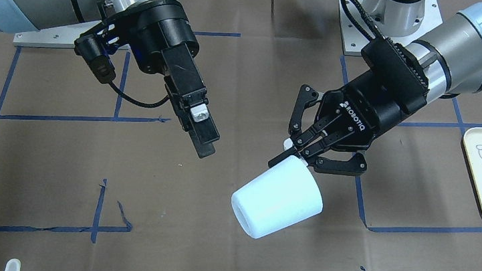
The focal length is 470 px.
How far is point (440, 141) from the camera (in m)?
0.974
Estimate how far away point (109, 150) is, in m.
0.927
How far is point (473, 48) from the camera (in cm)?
54.7
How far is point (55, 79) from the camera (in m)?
0.998
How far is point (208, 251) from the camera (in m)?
0.829
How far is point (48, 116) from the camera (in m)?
0.951
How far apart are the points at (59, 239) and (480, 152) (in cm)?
83.0
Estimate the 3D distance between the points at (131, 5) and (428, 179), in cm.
65.6
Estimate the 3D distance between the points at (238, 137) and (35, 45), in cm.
51.2
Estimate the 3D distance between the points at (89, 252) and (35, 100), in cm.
37.2
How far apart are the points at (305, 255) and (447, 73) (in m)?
0.422
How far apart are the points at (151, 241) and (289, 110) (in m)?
0.391
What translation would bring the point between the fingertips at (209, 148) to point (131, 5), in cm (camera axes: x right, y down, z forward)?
-8.4, -15.9, -2.2
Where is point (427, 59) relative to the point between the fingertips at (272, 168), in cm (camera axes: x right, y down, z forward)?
17.5, -12.3, -2.2
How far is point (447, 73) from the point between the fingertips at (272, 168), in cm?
23.3
